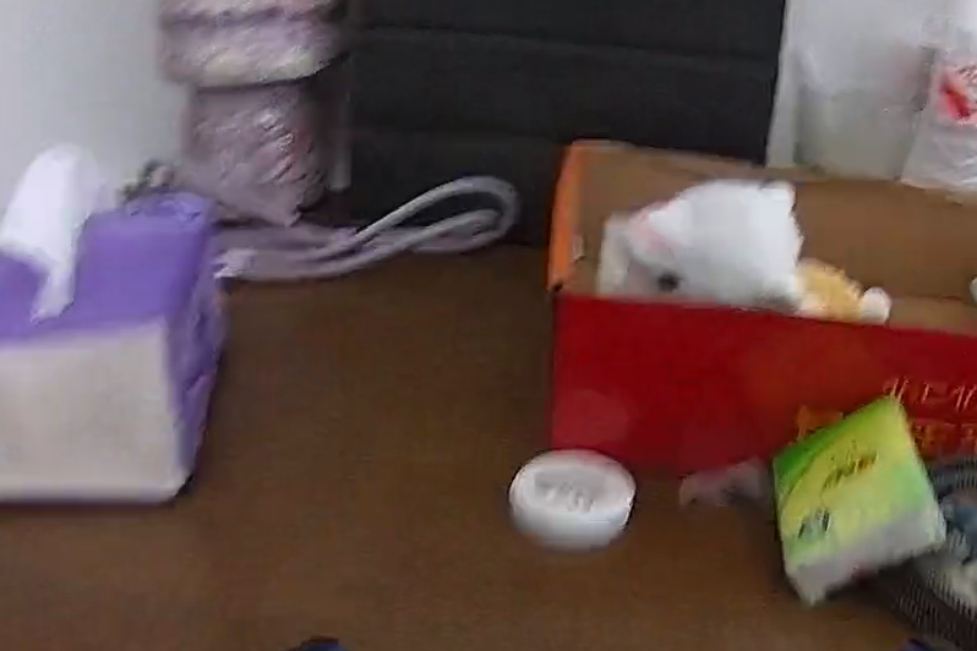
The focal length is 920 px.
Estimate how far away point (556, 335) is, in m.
0.302
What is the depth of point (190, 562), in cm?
26.0
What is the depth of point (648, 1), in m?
0.481
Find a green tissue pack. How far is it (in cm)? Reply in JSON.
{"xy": [851, 501], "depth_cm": 27.3}
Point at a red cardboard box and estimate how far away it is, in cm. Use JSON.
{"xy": [887, 386], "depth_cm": 31.0}
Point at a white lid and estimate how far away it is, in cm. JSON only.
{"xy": [572, 497], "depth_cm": 30.0}
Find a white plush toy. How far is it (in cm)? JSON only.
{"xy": [709, 238], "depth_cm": 29.1}
